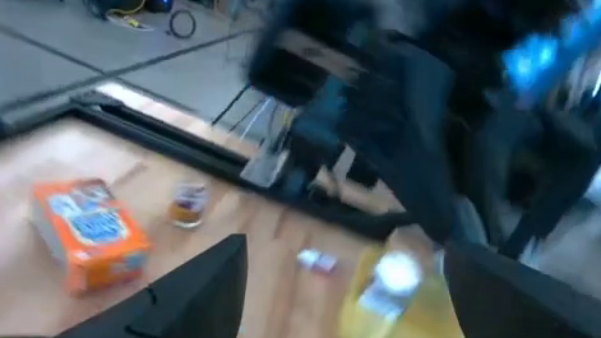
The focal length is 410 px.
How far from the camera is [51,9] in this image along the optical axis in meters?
3.610

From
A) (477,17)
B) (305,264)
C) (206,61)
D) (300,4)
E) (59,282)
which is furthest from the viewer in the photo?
(206,61)

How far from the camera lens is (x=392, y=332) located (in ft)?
1.369

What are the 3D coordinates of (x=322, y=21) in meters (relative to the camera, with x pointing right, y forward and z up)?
(0.009, 0.179, 0.063)

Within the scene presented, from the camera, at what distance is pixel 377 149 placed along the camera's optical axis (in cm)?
18.9

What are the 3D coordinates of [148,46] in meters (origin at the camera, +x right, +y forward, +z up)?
(-1.336, 3.693, 1.078)

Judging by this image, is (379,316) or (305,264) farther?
(305,264)

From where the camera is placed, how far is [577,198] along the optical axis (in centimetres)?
57.2

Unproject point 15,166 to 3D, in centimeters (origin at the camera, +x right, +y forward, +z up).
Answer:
(-34.5, 50.5, 0.3)

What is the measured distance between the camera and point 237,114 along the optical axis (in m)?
3.115

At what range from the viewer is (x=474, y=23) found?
199mm

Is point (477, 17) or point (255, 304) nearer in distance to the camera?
point (477, 17)

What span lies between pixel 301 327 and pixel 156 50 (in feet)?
12.182

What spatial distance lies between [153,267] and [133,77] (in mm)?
2889

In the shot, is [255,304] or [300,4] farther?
[255,304]

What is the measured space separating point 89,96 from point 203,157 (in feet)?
0.723

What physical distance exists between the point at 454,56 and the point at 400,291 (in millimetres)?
271

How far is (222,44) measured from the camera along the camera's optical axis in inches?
181.42

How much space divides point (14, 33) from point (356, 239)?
3261mm

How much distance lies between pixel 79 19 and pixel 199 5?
70.35 inches

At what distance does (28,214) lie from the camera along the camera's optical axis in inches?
17.57

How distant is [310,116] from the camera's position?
61.9cm

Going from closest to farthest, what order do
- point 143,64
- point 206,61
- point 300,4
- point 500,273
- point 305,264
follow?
point 500,273 → point 300,4 → point 305,264 → point 143,64 → point 206,61
